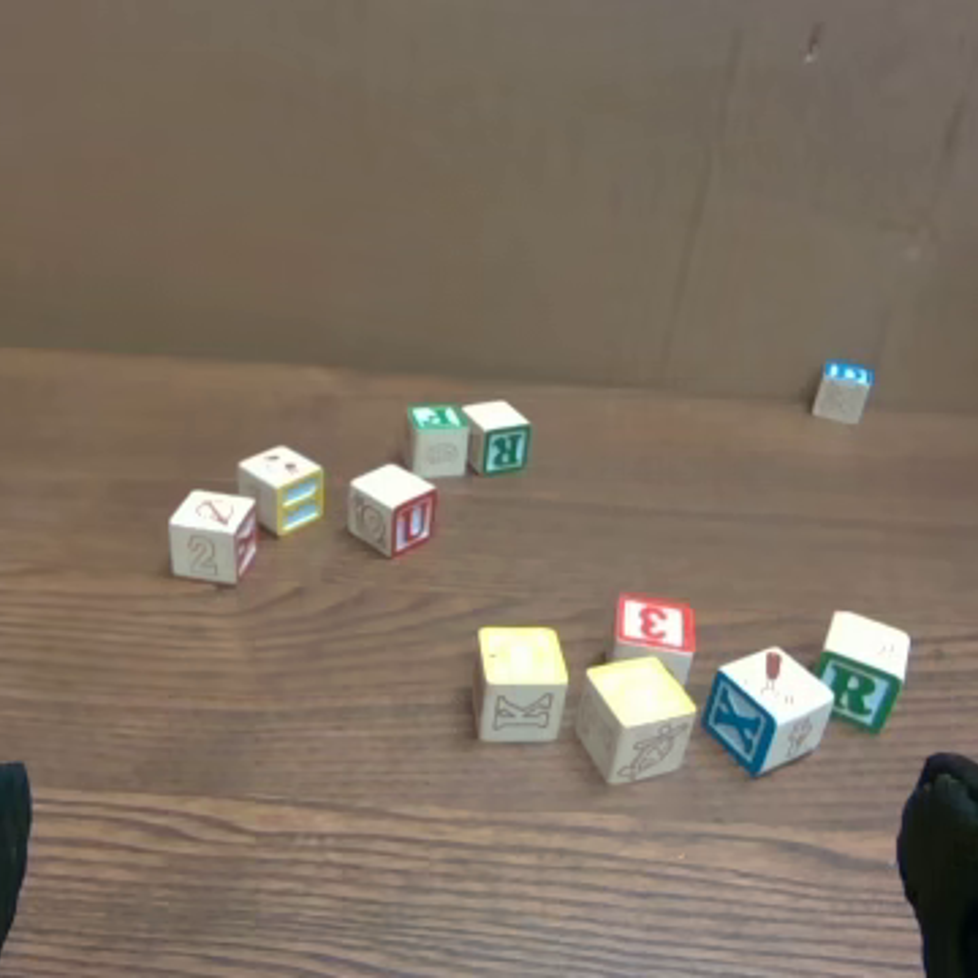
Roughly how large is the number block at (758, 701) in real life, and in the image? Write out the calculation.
Actual span ≈ 4.4 cm
Edges: (723, 666), (808, 751)
Span in pixels = √((808 - 723)² + (751 - 666)²) = 120 px
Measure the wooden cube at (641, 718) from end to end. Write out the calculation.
Actual span ≈ 4.4 cm
Edges: (576, 731), (693, 708)
Span in pixels = √((693 - 576)² + (731 - 708)²) = 119 px
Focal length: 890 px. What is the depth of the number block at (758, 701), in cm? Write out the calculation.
Depth = focal length · actual span / span in pixels = 890 · 4.4 / 120 = 32.6 cm
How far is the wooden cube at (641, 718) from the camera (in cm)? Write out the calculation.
Depth = focal length · actual span / span in pixels = 890 · 4.4 / 119 = 32.9 cm
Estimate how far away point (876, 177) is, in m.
0.555
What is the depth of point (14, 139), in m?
0.588
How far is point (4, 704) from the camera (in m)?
0.328
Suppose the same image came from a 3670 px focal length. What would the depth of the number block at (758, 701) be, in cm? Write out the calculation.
Depth = focal length · actual span / span in pixels = 3670 · 4.4 / 120 = 134.6 cm
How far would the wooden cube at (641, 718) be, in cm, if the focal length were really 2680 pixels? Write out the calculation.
Depth = focal length · actual span / span in pixels = 2680 · 4.4 / 119 = 99.1 cm
